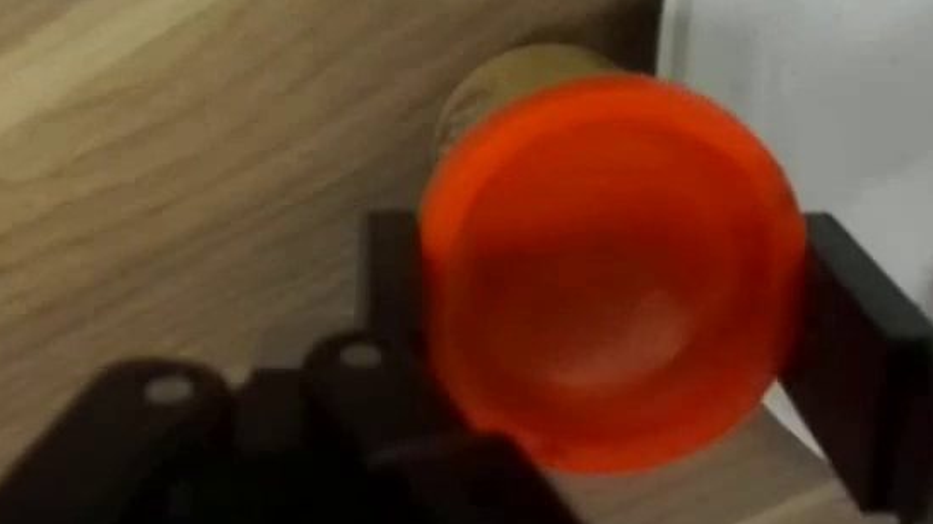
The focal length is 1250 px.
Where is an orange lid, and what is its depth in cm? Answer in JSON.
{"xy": [614, 234], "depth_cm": 15.7}
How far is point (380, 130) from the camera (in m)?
0.233
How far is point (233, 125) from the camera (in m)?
0.234
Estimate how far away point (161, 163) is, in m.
0.237
